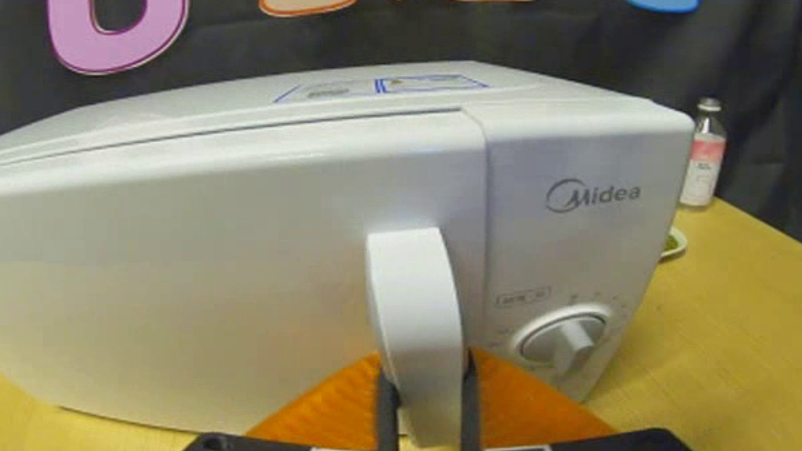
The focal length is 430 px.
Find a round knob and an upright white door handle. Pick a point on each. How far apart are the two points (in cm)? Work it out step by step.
Round knob: at (565, 340), depth ≈ 14.7 cm
Upright white door handle: at (414, 307), depth ≈ 10.5 cm
Difference across the image ≈ 6.3 cm
Depth difference = 14.7 - 10.5 = 4.2 cm
Straight-line distance = sqrt(difference across the image^2 + depth difference^2) = sqrt(6.3^2 + 4.2^2) = 7.6 cm
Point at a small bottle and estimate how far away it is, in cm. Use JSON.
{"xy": [704, 157], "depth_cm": 46.9}
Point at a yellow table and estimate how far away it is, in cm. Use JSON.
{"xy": [777, 347], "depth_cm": 24.0}
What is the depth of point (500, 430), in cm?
9.0
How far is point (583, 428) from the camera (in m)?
0.087
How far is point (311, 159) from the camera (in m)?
0.110
